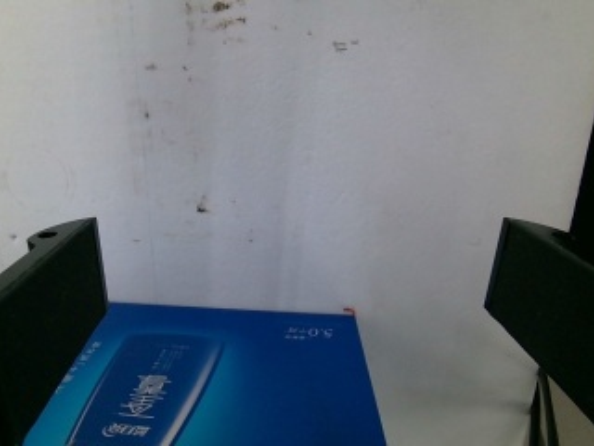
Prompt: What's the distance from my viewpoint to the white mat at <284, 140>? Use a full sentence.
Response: The white mat at <284, 140> has a depth from the camera of 278 mm.

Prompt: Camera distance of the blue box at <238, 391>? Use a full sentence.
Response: The range from the camera to the blue box at <238, 391> is 221 mm.

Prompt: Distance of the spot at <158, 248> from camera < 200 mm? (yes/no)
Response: No.

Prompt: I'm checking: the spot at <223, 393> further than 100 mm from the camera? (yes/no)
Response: Yes.

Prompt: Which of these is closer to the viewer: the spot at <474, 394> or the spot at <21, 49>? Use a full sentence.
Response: Between the spot at <474, 394> and the spot at <21, 49>, the lens is nearest to the spot at <21, 49>.

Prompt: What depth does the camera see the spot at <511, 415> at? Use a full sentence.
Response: The spot at <511, 415> lies at roughly 339 mm from the camera.

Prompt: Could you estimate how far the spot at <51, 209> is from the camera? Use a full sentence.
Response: Measured from the camera, the spot at <51, 209> is 291 mm away.

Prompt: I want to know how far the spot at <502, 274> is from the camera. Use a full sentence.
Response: From the lens, the spot at <502, 274> is about 99 mm away.

